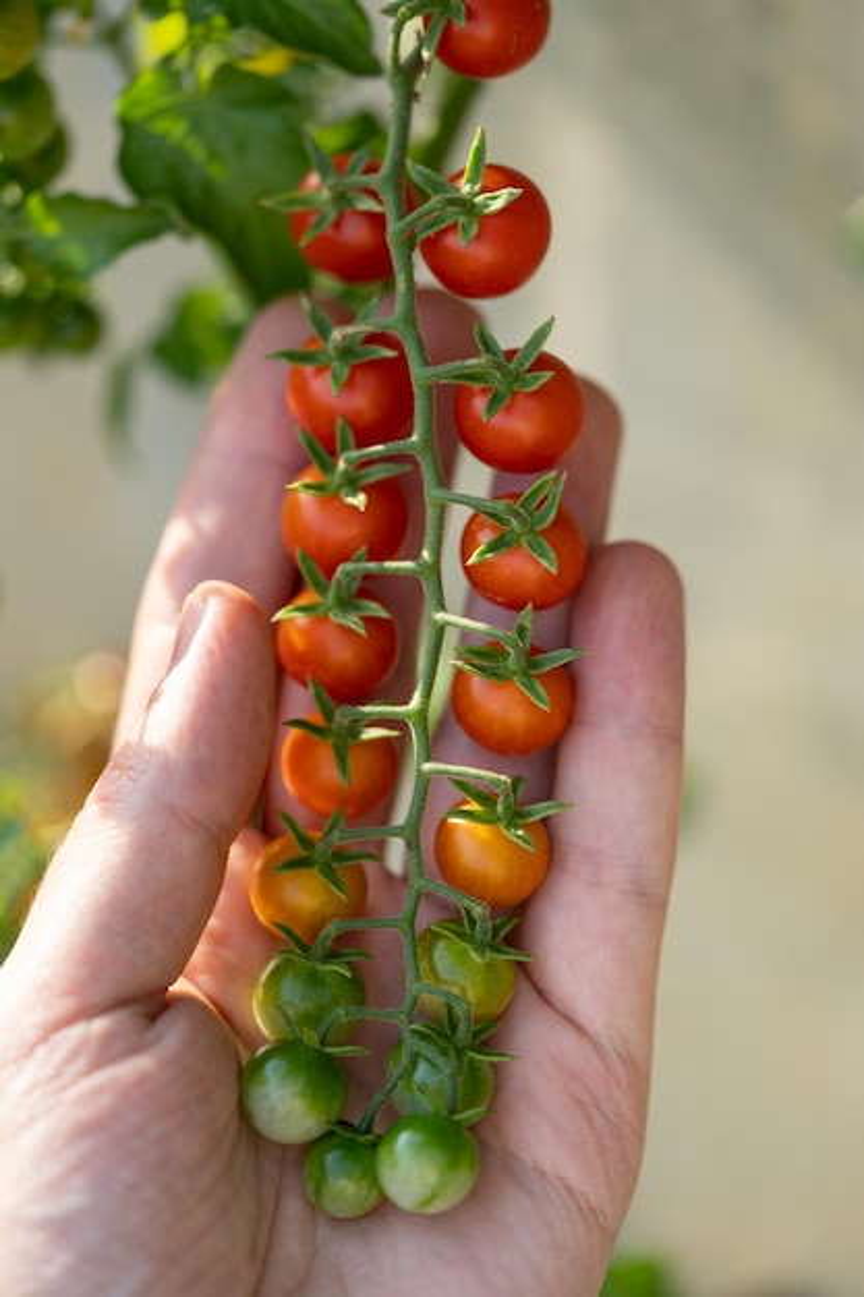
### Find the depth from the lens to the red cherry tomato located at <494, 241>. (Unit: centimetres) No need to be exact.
28 centimeters

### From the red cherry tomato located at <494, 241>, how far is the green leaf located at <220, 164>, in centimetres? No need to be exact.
5 centimeters

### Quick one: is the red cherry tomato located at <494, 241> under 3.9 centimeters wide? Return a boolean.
true

